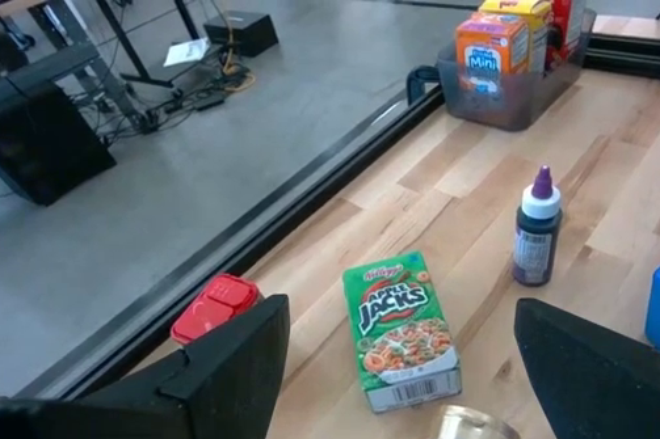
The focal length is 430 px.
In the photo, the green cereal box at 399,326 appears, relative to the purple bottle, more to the left.
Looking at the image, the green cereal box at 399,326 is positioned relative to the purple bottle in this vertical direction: down.
